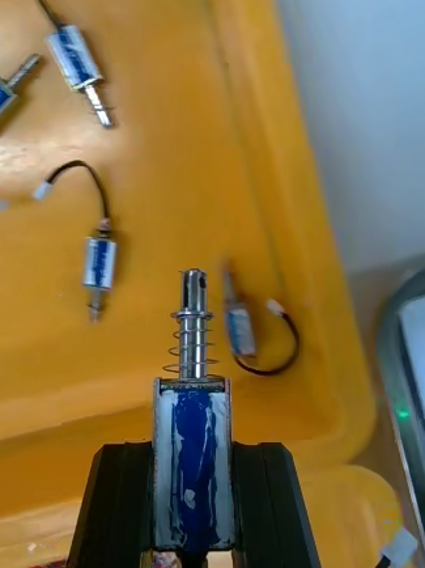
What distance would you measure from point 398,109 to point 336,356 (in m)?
0.136

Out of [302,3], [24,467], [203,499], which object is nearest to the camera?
[203,499]

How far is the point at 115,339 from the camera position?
299mm

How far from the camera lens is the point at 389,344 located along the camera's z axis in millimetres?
299

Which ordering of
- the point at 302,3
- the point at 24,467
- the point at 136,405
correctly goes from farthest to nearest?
the point at 136,405, the point at 24,467, the point at 302,3

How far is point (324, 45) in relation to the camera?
0.840 feet

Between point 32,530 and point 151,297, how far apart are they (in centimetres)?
12.6

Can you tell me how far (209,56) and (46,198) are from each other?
0.381 feet

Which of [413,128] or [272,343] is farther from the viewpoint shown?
[272,343]

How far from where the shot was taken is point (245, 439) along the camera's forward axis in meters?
0.259

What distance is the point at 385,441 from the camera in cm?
31.6

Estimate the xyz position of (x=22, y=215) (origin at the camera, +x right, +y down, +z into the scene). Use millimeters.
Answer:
(-104, -38, 277)

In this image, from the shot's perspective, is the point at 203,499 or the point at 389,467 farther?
the point at 389,467

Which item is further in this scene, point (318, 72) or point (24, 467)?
point (24, 467)

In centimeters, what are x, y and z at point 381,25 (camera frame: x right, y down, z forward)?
(8.8, -13.4, 25.4)

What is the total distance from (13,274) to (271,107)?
0.569 feet

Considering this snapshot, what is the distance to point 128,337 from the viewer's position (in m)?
0.299

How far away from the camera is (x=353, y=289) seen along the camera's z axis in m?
0.293

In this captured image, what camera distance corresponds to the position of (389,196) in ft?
0.915

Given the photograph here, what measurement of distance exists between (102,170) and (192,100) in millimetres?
61

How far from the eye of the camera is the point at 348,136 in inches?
10.62

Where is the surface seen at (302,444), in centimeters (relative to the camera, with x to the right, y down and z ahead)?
(4.1, 7.2, 24.6)

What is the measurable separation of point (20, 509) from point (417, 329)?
228mm
